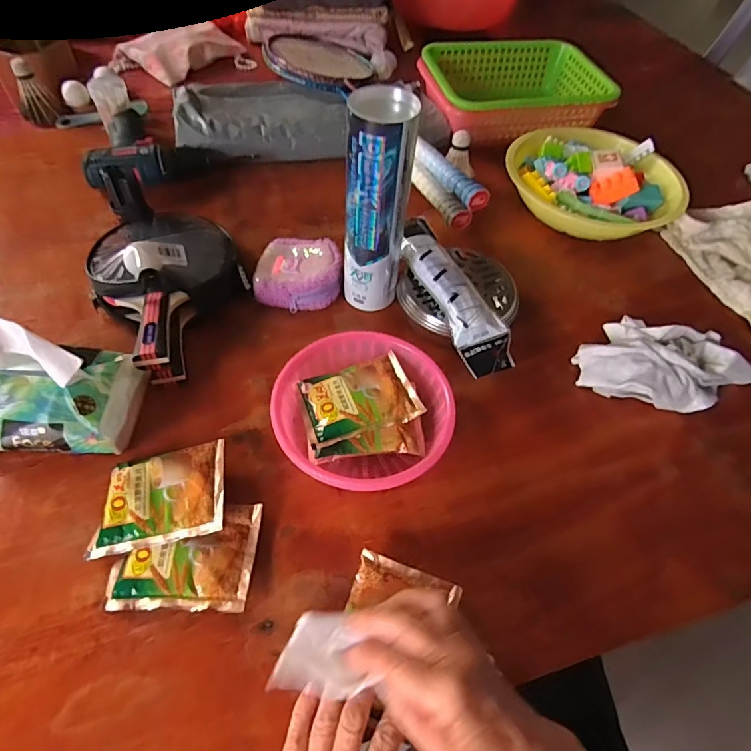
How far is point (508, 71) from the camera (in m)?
0.800
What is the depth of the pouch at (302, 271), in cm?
59.1
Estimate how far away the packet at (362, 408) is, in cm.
46.6
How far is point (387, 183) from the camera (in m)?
0.474
